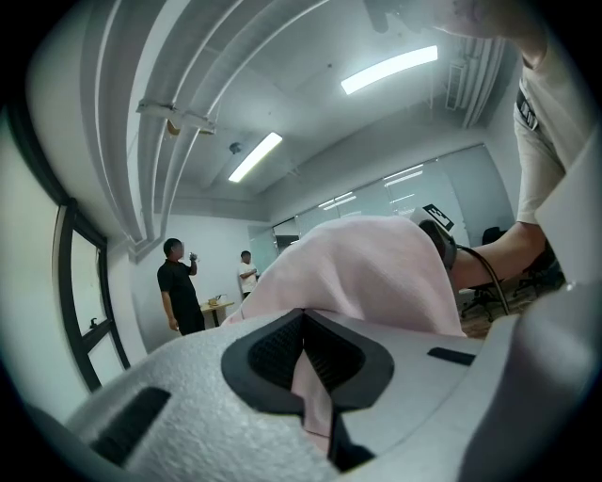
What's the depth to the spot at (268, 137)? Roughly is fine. 160 centimeters
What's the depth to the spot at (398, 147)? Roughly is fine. 208 centimeters
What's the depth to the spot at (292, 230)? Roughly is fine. 384 centimeters
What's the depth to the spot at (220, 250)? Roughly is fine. 286 centimeters
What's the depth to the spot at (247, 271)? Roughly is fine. 302 centimeters
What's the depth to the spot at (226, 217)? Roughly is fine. 314 centimeters
